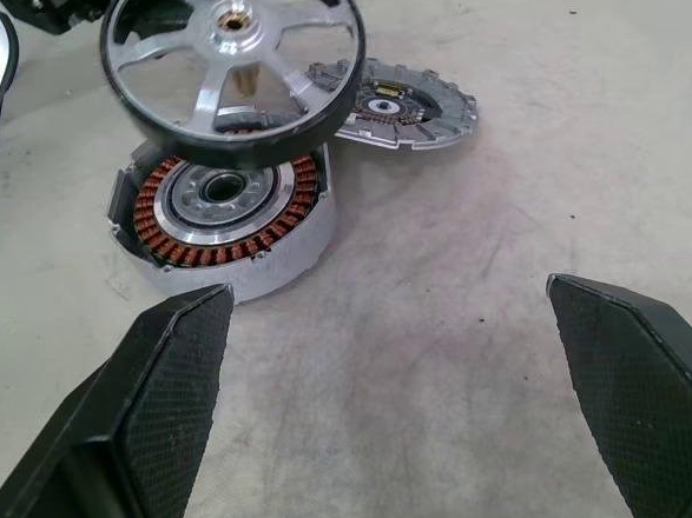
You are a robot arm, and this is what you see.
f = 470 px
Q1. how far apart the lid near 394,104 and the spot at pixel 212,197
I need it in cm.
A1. around 10.0 centimetres

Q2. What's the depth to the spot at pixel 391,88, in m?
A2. around 0.241 metres

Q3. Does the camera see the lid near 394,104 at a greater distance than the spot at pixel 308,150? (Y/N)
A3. Y

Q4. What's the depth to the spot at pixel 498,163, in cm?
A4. around 22.9 centimetres

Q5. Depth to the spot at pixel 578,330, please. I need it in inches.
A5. around 3.5 inches

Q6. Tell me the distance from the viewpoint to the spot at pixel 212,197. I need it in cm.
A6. around 19.4 centimetres

